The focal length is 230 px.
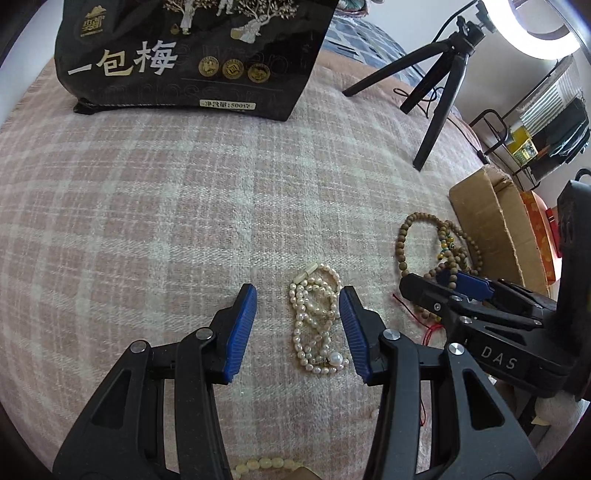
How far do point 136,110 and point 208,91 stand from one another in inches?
2.86

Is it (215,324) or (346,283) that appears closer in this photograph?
(215,324)

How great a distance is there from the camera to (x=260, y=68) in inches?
5.30

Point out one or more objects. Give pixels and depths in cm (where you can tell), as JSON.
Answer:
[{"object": "cream bead bracelet", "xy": [266, 463]}, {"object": "black snack bag", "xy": [192, 51], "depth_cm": 11.5}, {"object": "wire rack", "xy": [504, 134]}, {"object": "white pearl necklace", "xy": [316, 321]}]

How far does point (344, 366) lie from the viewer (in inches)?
4.81

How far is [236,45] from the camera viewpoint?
11.7 cm

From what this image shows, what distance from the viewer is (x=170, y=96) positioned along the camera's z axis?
0.462 feet

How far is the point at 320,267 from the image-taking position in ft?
0.464

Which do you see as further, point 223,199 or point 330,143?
point 330,143

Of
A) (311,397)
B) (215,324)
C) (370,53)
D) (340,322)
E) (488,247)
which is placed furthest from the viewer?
(370,53)

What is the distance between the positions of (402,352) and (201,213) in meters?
0.128

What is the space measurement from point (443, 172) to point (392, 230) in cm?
16.4

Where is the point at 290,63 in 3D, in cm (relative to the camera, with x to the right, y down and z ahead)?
(-0.4, -12.4, 13.3)

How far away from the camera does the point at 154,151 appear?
0.442ft

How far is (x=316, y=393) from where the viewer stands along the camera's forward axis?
111 millimetres

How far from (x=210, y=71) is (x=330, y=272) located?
171mm

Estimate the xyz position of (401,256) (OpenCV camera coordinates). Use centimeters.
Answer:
(8.3, 1.9, 16.5)

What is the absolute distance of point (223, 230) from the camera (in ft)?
0.433
